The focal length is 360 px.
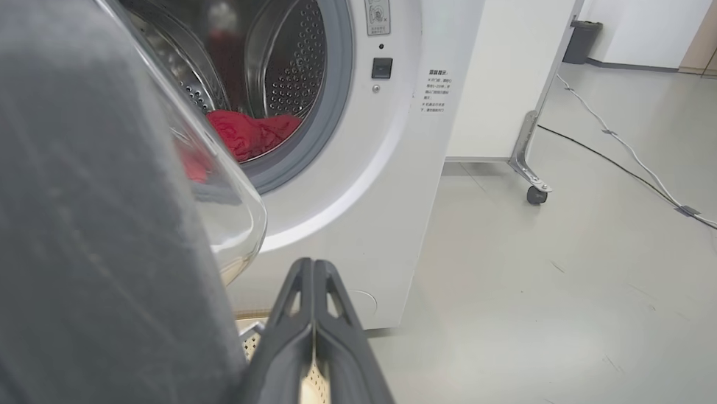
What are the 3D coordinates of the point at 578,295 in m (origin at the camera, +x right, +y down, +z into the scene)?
(0.472, 0.202, 0.798)

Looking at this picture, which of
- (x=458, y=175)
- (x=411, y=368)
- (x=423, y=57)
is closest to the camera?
(x=423, y=57)

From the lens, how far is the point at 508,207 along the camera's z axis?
3.532ft

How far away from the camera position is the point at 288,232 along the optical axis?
1.564 feet

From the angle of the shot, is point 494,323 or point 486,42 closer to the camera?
point 494,323

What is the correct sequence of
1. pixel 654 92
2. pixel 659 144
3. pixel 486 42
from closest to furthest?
pixel 486 42
pixel 659 144
pixel 654 92

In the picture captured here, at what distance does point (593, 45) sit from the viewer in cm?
265.9

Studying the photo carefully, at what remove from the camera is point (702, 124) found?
190.4 cm

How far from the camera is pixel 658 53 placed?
2.68m

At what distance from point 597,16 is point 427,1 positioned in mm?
2976

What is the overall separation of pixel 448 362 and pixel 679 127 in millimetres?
1910

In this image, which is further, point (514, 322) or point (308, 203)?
point (514, 322)

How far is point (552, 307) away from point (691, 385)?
247 millimetres

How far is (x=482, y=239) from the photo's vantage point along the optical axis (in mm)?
937

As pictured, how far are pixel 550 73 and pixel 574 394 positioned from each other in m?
0.85

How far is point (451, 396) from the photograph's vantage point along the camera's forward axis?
1.872 feet

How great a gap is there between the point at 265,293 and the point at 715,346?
0.87 m

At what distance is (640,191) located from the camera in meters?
1.24

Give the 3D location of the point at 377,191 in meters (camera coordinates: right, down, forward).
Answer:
(0.023, -0.013, 0.464)

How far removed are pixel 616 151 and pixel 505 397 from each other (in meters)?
1.30

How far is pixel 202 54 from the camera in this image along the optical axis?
2.003ft

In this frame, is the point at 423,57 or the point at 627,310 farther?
the point at 627,310

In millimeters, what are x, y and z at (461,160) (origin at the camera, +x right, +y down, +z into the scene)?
(322, -128, 1179)
